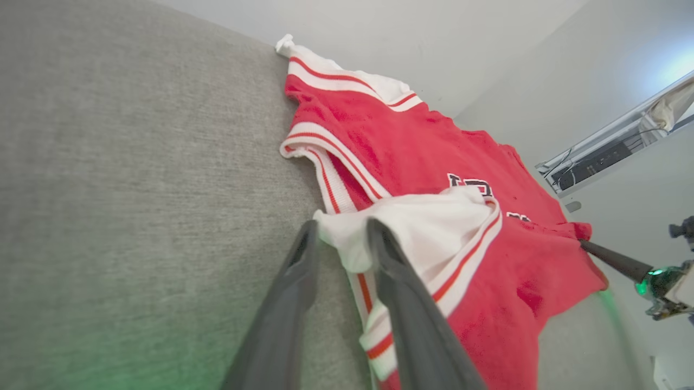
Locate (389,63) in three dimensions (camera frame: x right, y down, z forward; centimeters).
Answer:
(7.7, -21.3, 46.6)

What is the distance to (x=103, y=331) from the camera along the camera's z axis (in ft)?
0.265

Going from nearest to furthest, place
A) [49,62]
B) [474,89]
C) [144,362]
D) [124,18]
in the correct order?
[144,362], [49,62], [124,18], [474,89]

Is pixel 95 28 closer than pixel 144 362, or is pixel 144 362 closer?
pixel 144 362

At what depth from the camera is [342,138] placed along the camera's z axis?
0.601 ft

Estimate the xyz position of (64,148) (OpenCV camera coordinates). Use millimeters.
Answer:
(-117, -15, 106)

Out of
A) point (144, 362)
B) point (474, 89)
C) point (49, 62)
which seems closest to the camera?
point (144, 362)

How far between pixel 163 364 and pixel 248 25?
0.383m

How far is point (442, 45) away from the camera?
1.537 ft

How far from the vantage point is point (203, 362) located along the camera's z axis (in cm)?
8.9

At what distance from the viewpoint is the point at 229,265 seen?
4.39 inches

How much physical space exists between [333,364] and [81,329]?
90mm

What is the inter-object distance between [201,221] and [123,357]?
0.054 m

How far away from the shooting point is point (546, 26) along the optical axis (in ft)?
1.620

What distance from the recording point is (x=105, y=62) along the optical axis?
142 millimetres

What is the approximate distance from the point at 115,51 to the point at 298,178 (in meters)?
0.130

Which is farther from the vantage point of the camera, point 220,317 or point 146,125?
point 146,125

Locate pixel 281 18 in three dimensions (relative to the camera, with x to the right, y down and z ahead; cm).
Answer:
(-8.5, -22.3, 35.5)

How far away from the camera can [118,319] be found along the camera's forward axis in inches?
3.32

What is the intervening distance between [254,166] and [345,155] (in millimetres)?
55

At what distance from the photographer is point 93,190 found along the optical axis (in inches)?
4.04

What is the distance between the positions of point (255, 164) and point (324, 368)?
0.350 feet
